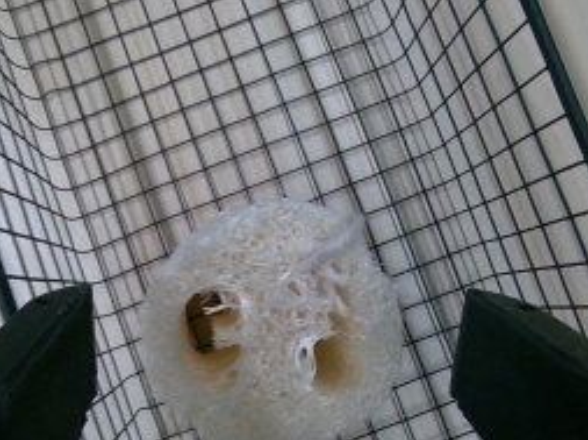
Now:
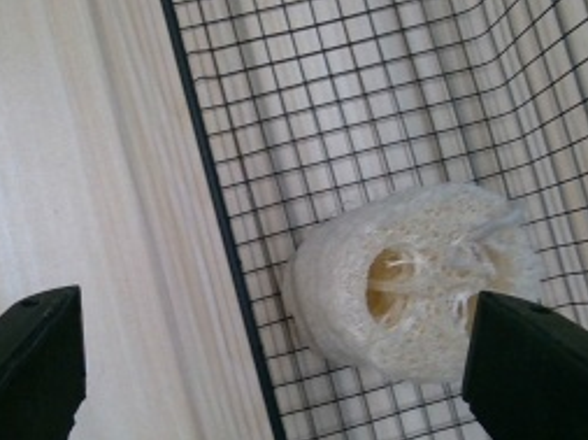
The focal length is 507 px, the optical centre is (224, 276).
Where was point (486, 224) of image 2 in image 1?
[315, 251]
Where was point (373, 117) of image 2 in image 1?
[253, 112]
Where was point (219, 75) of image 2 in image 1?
[73, 85]
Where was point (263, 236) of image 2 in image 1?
[138, 265]
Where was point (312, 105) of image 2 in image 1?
[182, 107]
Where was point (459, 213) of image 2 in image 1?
[281, 239]
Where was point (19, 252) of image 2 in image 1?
out of view
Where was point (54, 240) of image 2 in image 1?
out of view
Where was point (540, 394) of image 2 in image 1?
on the gripper
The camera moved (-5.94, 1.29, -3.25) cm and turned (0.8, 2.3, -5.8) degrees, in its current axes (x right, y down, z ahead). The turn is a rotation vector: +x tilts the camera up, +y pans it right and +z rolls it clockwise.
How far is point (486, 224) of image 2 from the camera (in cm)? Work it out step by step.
Match in image 1: (315, 251)
Lens distortion: small
Corrected for the turn = (315, 251) rotated by (-0.8, -2.3, 5.8) degrees = (296, 266)
Disparity in x = 296 − 486 = -190 px
Pixels from centre = 296 − 224 = 72 px
Depth = (focal length × move right − pixels from centre × move ahead) / disparity = (507 × (-5.94) − 72 × (-3.25)) / (-190) = (-3011.58 − (-234)) / (-190) = -2777.58 / (-190) = 14.6 cm
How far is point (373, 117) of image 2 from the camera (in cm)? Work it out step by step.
Match in image 1: (253, 112)
Lens distortion: small
Corrected for the turn = (253, 112) rotated by (-0.8, -2.3, 5.8) degrees = (249, 123)
Disparity in x = 249 − 373 = -124 px
Pixels from centre = 249 − 224 = 25 px
Depth = (focal length × move right − pixels from centre × move ahead) / disparity = (507 × (-5.94) − 25 × (-3.25)) / (-124) = (-3011.58 − (-81.25)) / (-124) = -2930.33 / (-124) = 23.6 cm
